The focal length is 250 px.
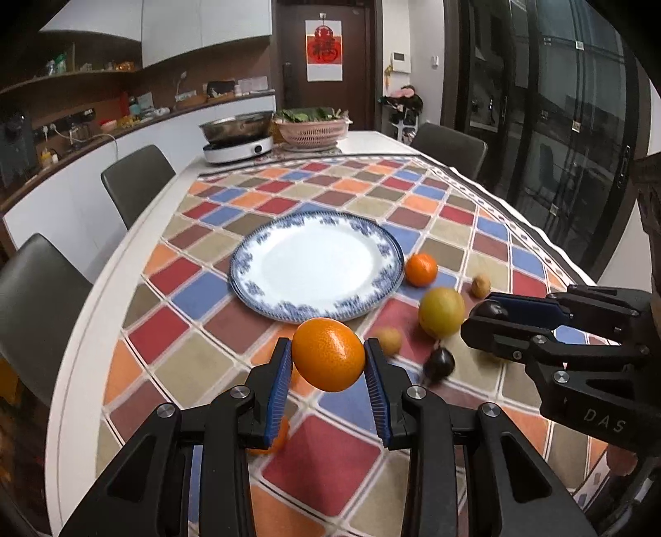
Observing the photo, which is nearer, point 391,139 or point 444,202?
point 444,202

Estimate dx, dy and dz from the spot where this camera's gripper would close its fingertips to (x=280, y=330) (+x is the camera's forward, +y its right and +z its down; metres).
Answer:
(0.118, -0.047, 0.015)

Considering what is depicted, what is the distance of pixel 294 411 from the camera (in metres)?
0.186

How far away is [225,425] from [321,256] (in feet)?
0.919

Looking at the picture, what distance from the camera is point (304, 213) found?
15.63 inches

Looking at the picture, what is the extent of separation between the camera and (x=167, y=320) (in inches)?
10.06

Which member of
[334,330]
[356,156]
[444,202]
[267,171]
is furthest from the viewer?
[356,156]

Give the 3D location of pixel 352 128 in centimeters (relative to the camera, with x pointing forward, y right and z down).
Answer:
(218.0, 23.9, -150.7)

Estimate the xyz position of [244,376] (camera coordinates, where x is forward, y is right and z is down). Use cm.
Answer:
(20.9, -7.5, 8.6)

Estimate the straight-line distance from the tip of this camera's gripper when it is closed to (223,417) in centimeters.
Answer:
7.4

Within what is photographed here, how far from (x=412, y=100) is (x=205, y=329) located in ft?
7.535

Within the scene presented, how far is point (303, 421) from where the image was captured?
0.588ft

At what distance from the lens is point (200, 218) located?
1.445ft

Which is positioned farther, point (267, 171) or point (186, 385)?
point (267, 171)

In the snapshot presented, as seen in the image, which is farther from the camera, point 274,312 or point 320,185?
point 320,185

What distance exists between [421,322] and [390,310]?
4.4 centimetres

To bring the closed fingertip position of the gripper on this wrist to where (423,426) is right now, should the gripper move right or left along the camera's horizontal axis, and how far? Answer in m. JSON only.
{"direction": "right", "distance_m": 0.028}

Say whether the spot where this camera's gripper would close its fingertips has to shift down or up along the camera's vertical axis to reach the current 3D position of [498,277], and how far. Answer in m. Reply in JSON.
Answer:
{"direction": "up", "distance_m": 0.039}

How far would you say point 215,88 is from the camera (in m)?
1.447

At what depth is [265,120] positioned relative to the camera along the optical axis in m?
0.675

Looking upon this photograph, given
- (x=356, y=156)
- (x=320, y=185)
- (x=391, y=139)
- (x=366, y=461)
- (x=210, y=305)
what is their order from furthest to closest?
(x=391, y=139) > (x=356, y=156) > (x=320, y=185) > (x=210, y=305) > (x=366, y=461)

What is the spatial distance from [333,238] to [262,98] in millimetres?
1788

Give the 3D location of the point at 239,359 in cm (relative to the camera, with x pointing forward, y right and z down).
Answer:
(22.3, -8.3, 7.4)

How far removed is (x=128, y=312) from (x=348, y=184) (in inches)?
19.02

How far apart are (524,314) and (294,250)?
0.283 meters

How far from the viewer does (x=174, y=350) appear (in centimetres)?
22.6

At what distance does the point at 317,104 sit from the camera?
1960mm
